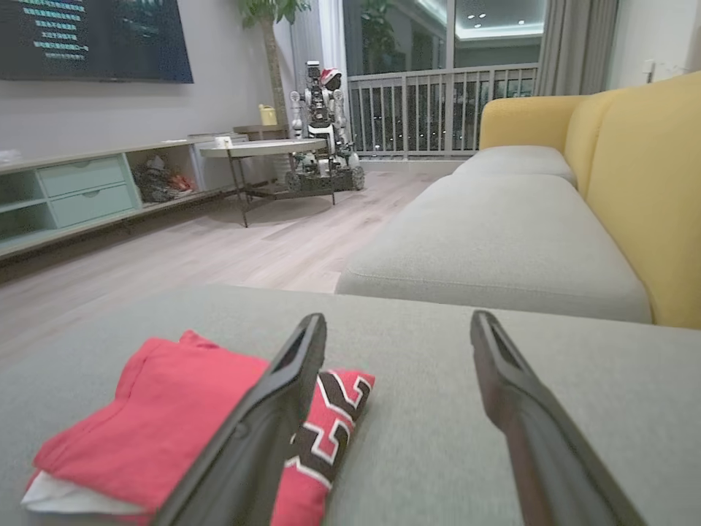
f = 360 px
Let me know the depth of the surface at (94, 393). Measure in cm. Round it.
36
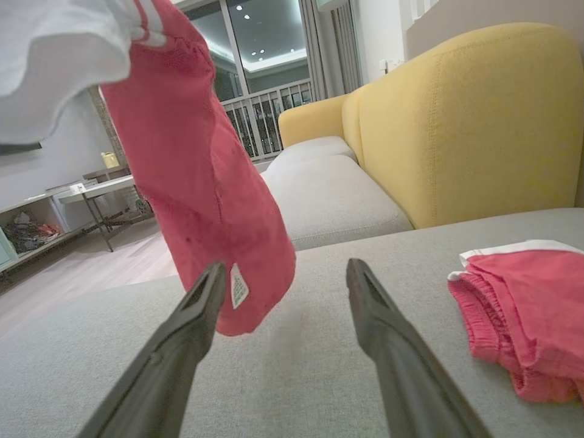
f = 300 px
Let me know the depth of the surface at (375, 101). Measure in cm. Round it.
113
